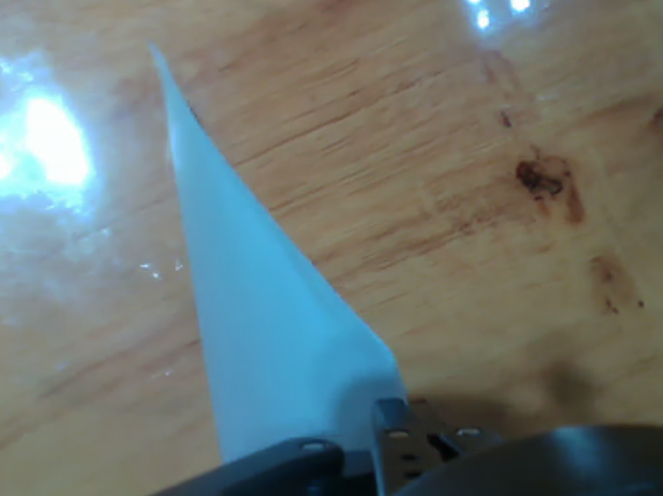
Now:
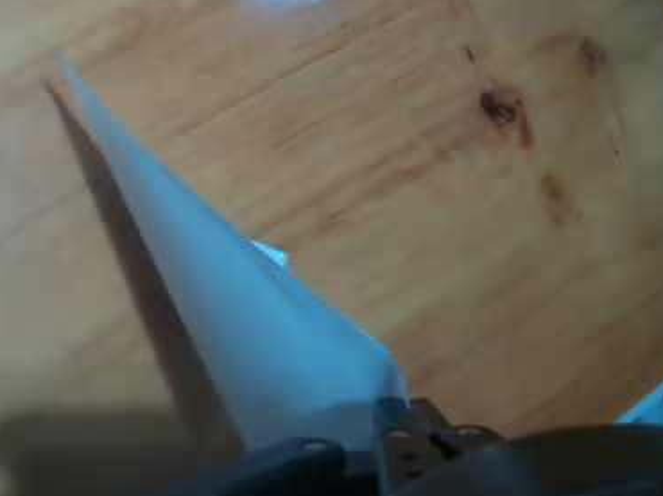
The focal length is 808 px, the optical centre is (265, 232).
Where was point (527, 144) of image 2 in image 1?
[575, 219]
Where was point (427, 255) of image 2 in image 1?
[434, 331]
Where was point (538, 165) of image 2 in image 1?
[588, 244]
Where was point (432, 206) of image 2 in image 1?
[445, 280]
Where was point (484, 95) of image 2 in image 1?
[522, 165]
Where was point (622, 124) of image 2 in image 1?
out of view
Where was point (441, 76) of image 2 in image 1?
[467, 144]
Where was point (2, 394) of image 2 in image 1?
out of view
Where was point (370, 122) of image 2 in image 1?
[377, 190]
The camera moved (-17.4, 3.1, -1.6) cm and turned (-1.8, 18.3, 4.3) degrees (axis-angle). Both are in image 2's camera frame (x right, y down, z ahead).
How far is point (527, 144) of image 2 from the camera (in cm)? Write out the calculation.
Match in image 1: (575, 219)
Lens distortion: small
With the camera's turn undone = (575, 219) rotated by (1.8, -18.3, -4.3) degrees = (301, 183)
Parallax in x = 301 − 527 = -226 px
Pixels from centre = 301 − 265 = 36 px
Depth = (focal length × move right − pixels from centre × move ahead) / parallax = (808 × (-17.4) − 36 × (-1.6)) / (-226) = (-14059.2 − (-57.6)) / (-226) = -14001.6 / (-226) = 62.0 cm
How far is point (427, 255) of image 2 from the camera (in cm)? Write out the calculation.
Match in image 1: (434, 331)
Lens distortion: small
With the camera's turn undone = (434, 331) rotated by (1.8, -18.3, -4.3) degrees = (179, 301)
Parallax in x = 179 − 427 = -248 px
Pixels from centre = 179 − 265 = -86 px
Depth = (focal length × move right − pixels from centre × move ahead) / parallax = (808 × (-17.4) − (-86) × (-1.6)) / (-248) = (-14059.2 − 137.6) / (-248) = -14196.8 / (-248) = 57.2 cm
